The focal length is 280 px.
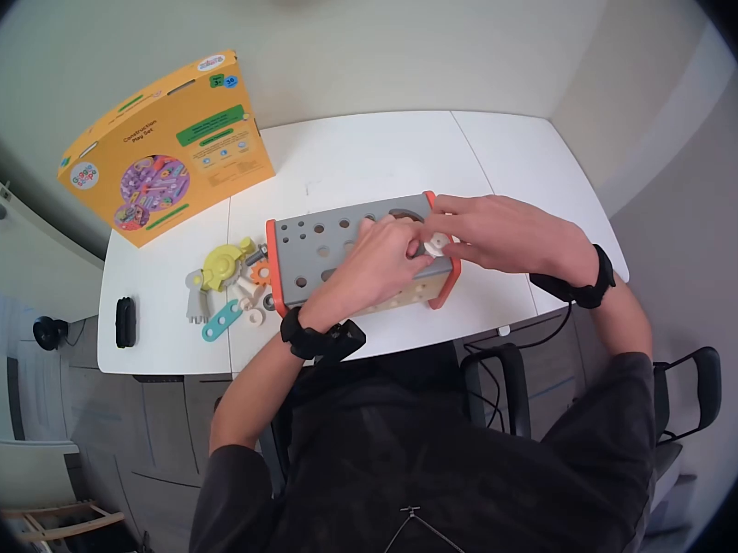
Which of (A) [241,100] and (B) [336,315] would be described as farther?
(A) [241,100]

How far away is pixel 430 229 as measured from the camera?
287 mm

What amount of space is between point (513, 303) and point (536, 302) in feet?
0.185

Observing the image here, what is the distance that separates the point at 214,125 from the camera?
15.60 inches

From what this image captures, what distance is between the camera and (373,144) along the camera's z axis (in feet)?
2.133

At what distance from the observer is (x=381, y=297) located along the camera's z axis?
0.300 m

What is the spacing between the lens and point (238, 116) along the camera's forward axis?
40.7 cm

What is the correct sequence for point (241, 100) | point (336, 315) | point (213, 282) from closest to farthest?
point (336, 315), point (241, 100), point (213, 282)

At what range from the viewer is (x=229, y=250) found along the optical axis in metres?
0.496

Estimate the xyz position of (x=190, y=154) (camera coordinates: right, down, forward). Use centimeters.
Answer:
(-33.3, -22.9, 41.9)

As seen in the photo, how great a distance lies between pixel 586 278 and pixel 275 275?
0.355 metres

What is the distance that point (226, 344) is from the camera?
0.469 metres

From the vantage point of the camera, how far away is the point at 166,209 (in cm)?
49.4

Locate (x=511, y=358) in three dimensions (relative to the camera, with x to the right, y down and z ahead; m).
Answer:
(0.270, 0.155, 0.472)

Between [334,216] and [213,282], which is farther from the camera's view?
[213,282]

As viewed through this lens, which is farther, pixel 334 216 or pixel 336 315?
pixel 334 216

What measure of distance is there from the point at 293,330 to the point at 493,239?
219 mm

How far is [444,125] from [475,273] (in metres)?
0.444

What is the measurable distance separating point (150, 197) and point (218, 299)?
26.7cm

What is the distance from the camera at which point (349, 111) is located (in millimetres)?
563

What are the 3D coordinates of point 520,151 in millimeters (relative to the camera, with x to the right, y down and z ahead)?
(438, -354, 672)

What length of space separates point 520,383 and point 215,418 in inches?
20.12

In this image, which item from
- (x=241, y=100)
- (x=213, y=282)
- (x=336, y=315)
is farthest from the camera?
(x=213, y=282)
